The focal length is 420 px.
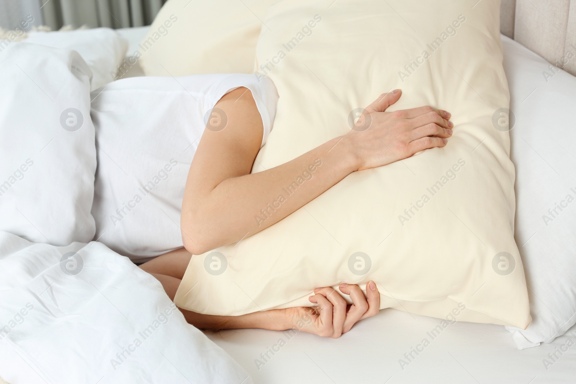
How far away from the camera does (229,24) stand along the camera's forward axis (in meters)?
1.19

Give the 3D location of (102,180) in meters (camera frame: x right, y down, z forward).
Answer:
(-0.39, -0.02, 0.88)

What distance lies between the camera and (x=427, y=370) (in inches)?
25.4

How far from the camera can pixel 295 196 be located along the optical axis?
702 mm

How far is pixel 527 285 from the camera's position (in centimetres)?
69

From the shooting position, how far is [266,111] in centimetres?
80

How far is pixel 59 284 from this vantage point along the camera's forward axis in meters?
0.66

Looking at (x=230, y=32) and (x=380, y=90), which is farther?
(x=230, y=32)

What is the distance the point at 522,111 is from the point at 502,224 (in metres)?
0.28

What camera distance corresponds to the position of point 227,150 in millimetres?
761

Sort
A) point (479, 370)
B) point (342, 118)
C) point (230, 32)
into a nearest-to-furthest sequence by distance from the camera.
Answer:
point (479, 370) → point (342, 118) → point (230, 32)

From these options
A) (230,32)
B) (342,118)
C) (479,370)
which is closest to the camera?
(479,370)

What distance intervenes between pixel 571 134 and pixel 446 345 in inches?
16.6

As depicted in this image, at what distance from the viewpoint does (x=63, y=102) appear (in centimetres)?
85

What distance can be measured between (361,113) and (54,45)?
102cm

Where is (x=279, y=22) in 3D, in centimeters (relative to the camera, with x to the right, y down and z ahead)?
(-2, -37, 93)

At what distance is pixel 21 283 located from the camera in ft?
2.15

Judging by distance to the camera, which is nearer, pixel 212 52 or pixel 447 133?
pixel 447 133

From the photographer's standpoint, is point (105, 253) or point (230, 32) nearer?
point (105, 253)

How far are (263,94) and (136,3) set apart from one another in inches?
78.6

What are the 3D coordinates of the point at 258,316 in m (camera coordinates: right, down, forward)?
(-0.05, 0.23, 0.77)

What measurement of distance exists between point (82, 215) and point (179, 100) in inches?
11.9

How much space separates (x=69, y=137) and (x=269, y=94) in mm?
396
